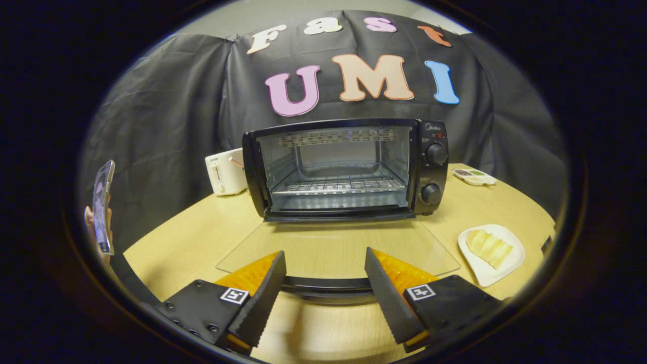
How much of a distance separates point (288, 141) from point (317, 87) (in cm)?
54.3

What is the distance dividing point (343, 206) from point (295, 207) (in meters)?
0.093

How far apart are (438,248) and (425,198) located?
0.103 metres

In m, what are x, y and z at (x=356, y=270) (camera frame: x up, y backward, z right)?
(-0.127, -0.197, 0.039)

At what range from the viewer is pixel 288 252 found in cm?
24.5

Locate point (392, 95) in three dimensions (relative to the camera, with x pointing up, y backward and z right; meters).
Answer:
(0.486, -0.597, 0.295)

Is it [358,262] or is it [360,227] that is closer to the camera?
[358,262]

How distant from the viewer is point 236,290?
0.213ft

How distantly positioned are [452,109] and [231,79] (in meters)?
1.277

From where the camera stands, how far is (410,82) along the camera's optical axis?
546 millimetres

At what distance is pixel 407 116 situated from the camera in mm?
631

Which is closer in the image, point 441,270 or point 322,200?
point 441,270

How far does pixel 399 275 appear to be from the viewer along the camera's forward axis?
0.302ft

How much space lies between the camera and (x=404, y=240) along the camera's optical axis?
0.237 meters

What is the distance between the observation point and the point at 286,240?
27.6 cm

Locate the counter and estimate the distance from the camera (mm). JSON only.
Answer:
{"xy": [202, 237], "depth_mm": 284}

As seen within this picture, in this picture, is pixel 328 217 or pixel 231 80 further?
pixel 231 80

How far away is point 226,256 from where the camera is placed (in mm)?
234

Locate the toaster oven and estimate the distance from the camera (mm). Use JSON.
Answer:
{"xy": [346, 169], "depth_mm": 479}
